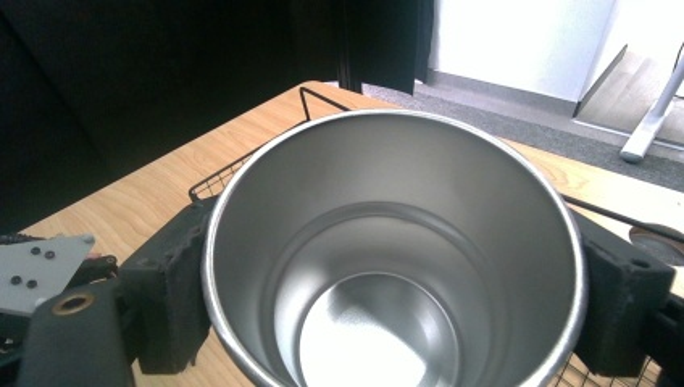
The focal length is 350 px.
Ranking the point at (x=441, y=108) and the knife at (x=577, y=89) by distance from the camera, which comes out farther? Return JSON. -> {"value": null}
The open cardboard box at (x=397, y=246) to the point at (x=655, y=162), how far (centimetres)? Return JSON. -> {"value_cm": null}
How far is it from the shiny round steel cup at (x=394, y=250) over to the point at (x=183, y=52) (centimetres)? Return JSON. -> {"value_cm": 126.1}
